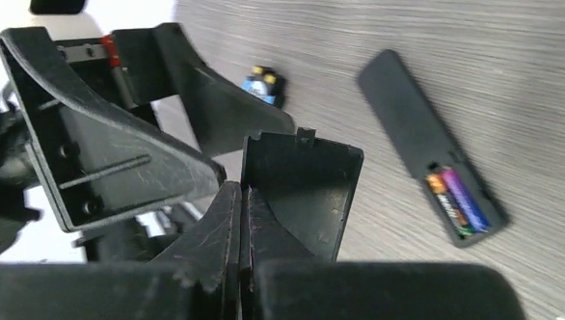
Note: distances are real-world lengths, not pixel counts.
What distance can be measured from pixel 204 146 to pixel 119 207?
9.9 centimetres

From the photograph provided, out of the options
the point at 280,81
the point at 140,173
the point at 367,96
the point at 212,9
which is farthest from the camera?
the point at 212,9

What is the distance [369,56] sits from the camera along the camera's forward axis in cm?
34.3

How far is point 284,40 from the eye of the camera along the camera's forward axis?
1.400ft

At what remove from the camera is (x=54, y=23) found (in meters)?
0.238

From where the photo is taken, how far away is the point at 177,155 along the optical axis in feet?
0.592

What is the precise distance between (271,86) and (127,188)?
0.805ft

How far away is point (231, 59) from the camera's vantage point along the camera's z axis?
1.656ft

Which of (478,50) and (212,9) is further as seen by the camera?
(212,9)

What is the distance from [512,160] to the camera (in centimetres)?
26.1

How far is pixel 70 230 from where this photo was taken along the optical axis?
19.4 centimetres

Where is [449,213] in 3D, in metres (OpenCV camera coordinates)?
(0.108, 0.034, 0.279)

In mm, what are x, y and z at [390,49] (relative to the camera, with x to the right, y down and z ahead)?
(81, -84, 319)

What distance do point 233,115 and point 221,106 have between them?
0.42 inches

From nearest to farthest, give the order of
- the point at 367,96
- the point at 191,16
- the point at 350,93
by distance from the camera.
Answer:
the point at 367,96, the point at 350,93, the point at 191,16

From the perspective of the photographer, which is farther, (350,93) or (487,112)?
(350,93)

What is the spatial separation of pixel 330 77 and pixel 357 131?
59mm

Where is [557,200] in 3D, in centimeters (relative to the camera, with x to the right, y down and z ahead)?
(15.3, 2.3, 24.3)

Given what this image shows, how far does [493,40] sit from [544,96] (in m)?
0.048

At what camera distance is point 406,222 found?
1.040 ft

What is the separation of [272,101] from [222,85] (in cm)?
14.7

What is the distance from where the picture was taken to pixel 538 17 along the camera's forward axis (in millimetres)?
249
